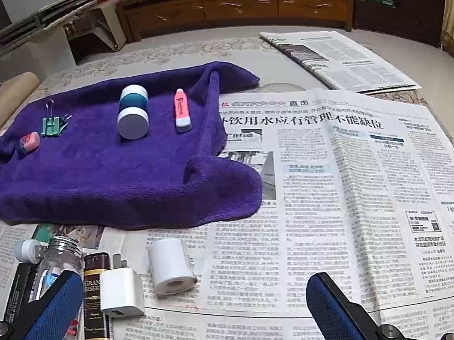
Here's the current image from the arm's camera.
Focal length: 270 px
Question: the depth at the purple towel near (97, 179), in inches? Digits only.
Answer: 10

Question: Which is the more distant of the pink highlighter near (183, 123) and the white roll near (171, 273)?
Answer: pink highlighter

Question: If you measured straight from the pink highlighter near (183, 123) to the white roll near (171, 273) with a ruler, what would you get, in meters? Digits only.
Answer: 0.17

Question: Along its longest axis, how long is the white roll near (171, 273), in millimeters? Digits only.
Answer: 38

